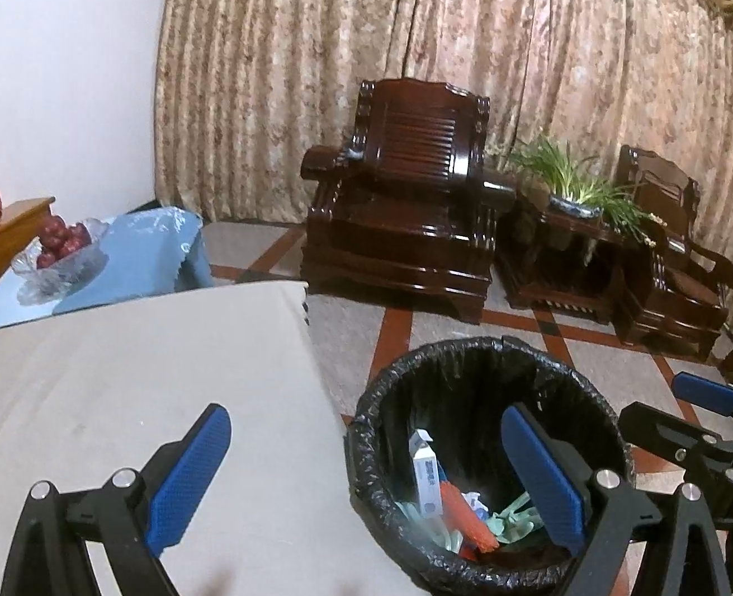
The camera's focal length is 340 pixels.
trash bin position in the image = (476, 569)
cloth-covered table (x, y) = (113, 396)
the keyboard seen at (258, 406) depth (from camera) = Keyboard not found.
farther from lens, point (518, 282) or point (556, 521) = Point (518, 282).
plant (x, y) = (571, 183)
